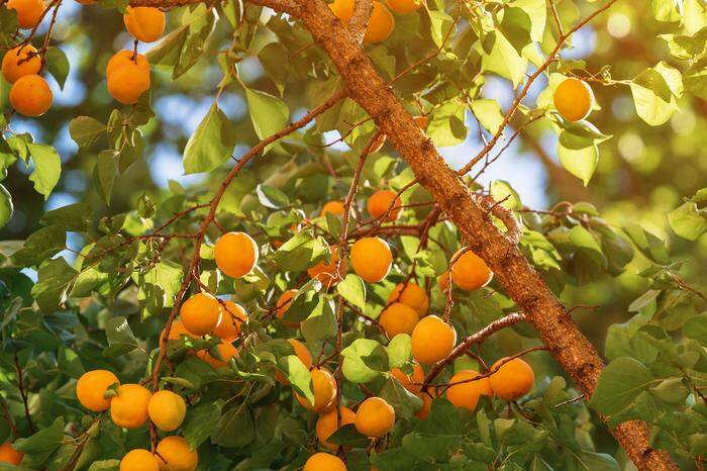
What's the straight distance from point (87, 305) over to the ripe apricot at (235, 254)? Roughly is fine. 0.5 metres.
When you look at this photo, can you tell me which of the two, the ripe apricot at (235, 254) or point (389, 172), is positioned farther away from the camera that took it? Point (389, 172).
What depth does the camera see the green leaf at (210, 143) at? Roughly is fine. 1.3 metres.
Which sits further from the lens, point (389, 170) or point (571, 128)? Point (389, 170).
What's the camera's distance to point (87, 305)? Roughly is fine. 1.6 metres.
Could you work out the distance between the green leaf at (210, 143) and point (389, 170)? Roughly is fine. 0.3 metres.
How far is point (571, 128) from point (389, 172)? Roughly is fine. 0.4 metres.
